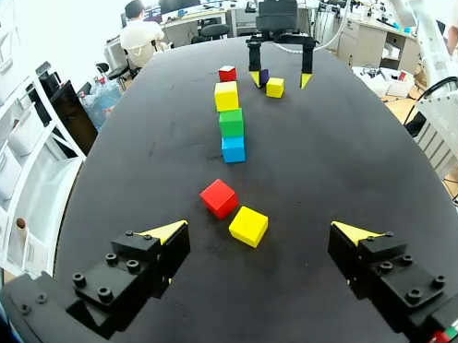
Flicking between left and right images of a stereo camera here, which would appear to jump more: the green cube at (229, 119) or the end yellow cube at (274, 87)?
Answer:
the green cube
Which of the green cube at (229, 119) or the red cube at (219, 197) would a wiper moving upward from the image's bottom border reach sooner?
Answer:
the red cube
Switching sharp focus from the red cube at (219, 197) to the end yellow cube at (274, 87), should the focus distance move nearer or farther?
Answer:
farther
